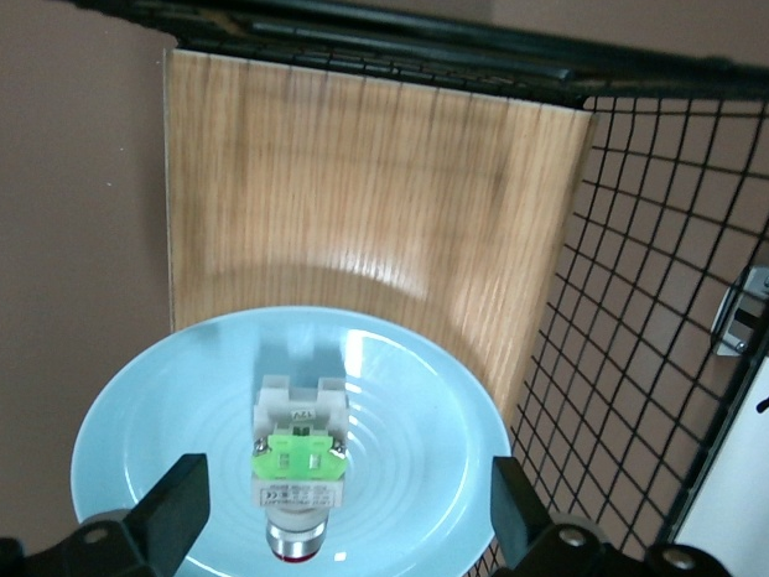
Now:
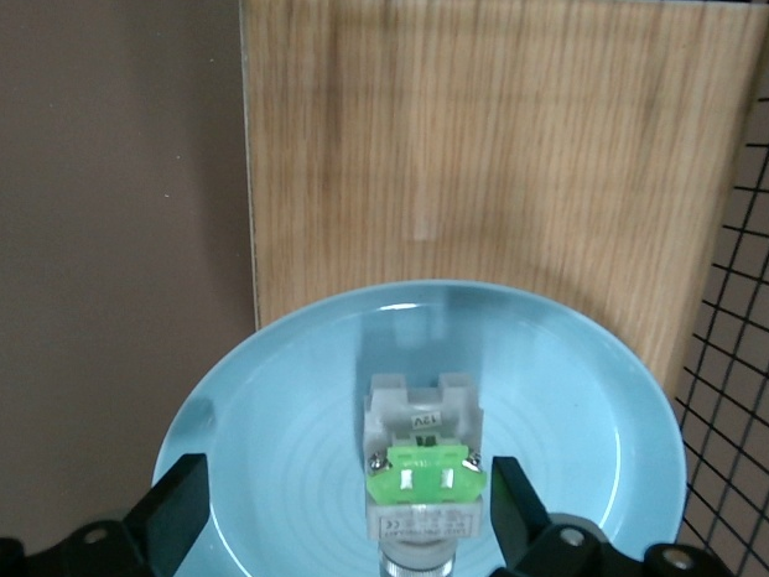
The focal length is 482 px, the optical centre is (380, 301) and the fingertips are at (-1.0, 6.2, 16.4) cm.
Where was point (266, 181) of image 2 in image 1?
[182, 212]
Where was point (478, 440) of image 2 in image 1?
[345, 432]
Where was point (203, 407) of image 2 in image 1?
[123, 390]
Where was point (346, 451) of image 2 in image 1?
[244, 434]
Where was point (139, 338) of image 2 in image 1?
[78, 311]
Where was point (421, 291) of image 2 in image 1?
[308, 315]
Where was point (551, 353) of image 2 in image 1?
[413, 368]
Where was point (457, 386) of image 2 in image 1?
[331, 390]
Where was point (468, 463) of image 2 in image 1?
[334, 450]
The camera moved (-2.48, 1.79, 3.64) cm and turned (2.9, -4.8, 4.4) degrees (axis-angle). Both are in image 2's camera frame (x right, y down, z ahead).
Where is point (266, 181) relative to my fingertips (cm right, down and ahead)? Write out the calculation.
Match in image 1: (182, 212)
Lens distortion: small
Corrected for the turn = (182, 212) rotated by (-2.9, 4.8, -4.4) degrees = (224, 253)
Parallax in y = 253 - 181 = 72 px
Pixels from centre = 253 - 301 = -48 px
Depth = (focal length * move down - pixels from centre * move ahead) / parallax = (482 * 1.79 - (-48) * 3.64) / 72 = (862.78 - (-174.72)) / 72 = 1037.5 / 72 = 14.4 cm
Right of the camera = (x - centre x) * depth / focal length = (266 - 380) * 14.4 / 482 = -3.4 cm
Down from the camera = (y - centre y) * depth / focal length = (181 - 301) * 14.4 / 482 = -3.6 cm
From the fingertips = (right, down, depth) - fingertips = (-3.4, -3.6, 14.4) - (-1.0, 6.2, 16.4) = (-2.4, -9.8, -2.0) cm
Between the fingers? no
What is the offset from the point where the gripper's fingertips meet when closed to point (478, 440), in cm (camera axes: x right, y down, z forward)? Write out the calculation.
Match in image 1: (345, 432)
Lens distortion: small
Corrected for the turn = (345, 432) rotated by (-2.9, 4.8, -4.4) degrees = (396, 459)
Parallax in x = 396 - 478 = -82 px
Pixels from centre = 396 - 380 = 16 px
Depth = (focal length * move right - pixels from centre * move ahead) / parallax = (482 * (-2.48) - 16 * 3.64) / (-82) = (-1195.36 - 58.24) / (-82) = -1253.6 / (-82) = 15.3 cm
Right of the camera = (x - centre x) * depth / focal length = (478 - 380) * 15.3 / 482 = 3.1 cm
Down from the camera = (y - centre y) * depth / focal length = (440 - 301) * 15.3 / 482 = 4.4 cm
From the fingertips = (right, down, depth) - fingertips = (3.1, 4.4, 15.3) - (-1.0, 6.2, 16.4) = (4.1, -1.8, -1.1) cm
Between the fingers? maybe
